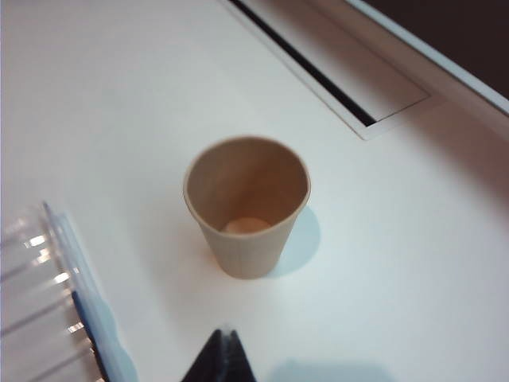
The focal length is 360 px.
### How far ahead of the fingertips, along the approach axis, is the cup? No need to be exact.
approx. 166 mm

